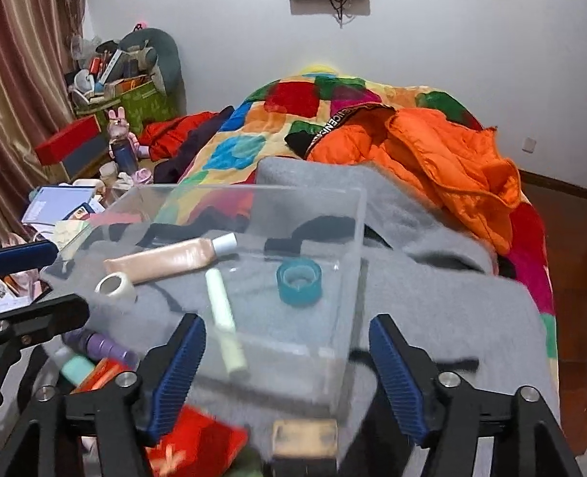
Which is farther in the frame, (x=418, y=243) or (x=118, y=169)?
(x=118, y=169)

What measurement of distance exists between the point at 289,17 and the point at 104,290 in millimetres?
1653

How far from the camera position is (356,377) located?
0.634 feet

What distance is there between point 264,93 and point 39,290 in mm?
832

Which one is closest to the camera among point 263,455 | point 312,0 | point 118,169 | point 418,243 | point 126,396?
point 126,396

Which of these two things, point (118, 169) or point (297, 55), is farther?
point (297, 55)

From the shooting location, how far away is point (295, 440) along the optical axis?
0.150 metres

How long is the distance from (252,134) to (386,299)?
0.593m

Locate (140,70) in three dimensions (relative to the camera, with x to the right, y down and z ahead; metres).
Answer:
(-0.943, -1.057, 1.469)

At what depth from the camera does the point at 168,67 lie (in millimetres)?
1496

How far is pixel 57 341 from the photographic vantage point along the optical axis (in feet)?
0.703

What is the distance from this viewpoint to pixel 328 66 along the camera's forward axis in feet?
4.817

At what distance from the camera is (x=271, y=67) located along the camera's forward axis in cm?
153.7

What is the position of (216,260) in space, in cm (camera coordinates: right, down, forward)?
(-8.0, 2.3, 30.3)

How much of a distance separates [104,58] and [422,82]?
1.976 meters

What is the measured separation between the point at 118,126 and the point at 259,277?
112.0 centimetres

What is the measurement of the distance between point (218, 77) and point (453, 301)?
1860mm

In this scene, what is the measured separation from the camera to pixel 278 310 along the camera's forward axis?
248 millimetres

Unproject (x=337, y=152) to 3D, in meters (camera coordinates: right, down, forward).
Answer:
(0.072, -0.140, 0.472)

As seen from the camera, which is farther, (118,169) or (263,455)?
(118,169)

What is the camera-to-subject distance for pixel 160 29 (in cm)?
143.1

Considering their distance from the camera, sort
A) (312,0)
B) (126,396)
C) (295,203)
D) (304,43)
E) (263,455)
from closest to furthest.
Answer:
(126,396), (263,455), (295,203), (312,0), (304,43)

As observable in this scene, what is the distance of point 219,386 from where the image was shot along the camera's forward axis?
7.54 inches
